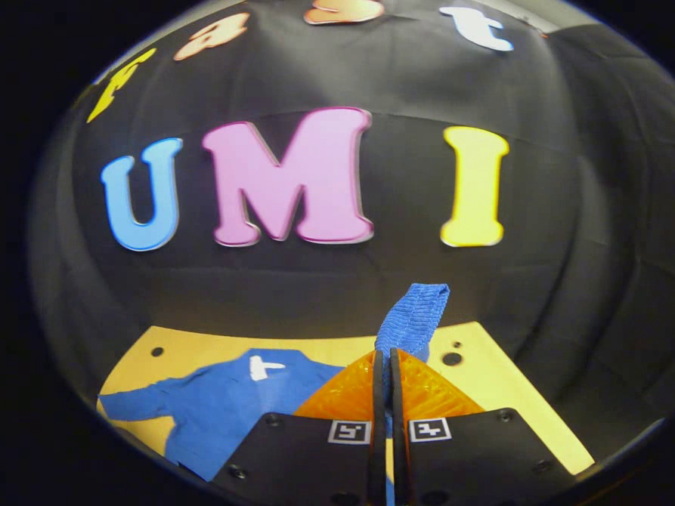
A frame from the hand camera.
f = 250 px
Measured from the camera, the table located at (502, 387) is 0.369 m away.
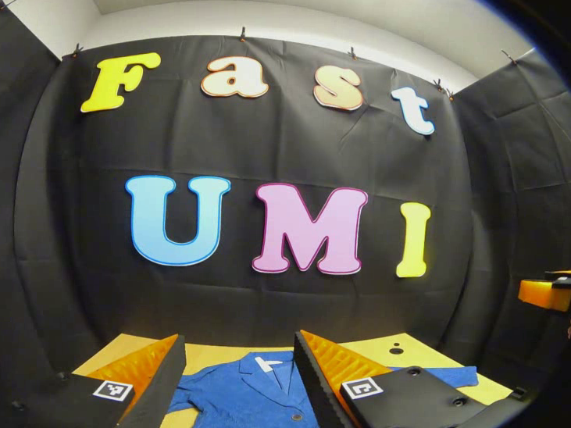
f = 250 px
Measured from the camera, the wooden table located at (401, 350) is 0.714 m away.
